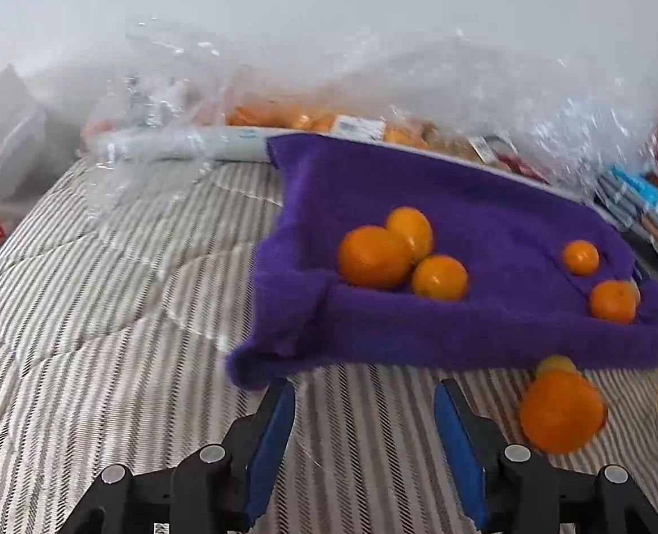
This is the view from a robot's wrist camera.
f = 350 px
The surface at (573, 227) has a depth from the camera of 316 millimetres.
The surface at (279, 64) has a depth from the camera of 394 millimetres.
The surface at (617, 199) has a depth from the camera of 352 millimetres.
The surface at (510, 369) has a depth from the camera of 172 millimetres.
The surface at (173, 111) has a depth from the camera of 256 millimetres.
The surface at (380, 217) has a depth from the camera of 265 millimetres.
